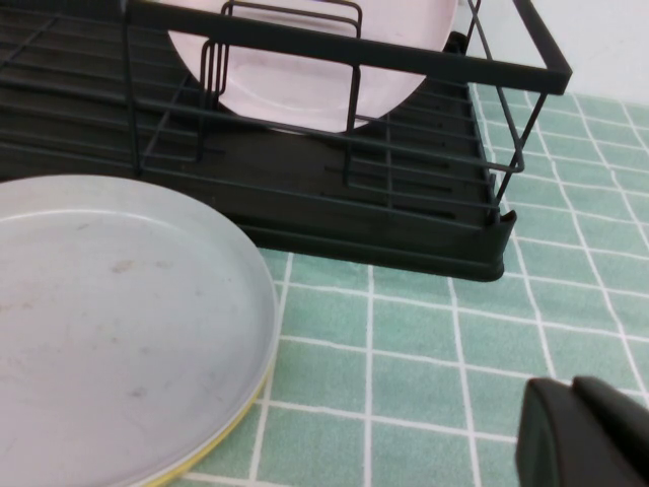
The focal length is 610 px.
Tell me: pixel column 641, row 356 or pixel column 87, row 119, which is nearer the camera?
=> Pixel column 641, row 356
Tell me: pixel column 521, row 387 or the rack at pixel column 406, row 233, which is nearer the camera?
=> Pixel column 521, row 387
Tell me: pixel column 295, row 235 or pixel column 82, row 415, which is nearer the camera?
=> Pixel column 82, row 415
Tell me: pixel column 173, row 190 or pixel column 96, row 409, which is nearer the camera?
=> Pixel column 96, row 409
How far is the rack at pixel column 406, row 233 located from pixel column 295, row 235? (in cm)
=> 6 cm
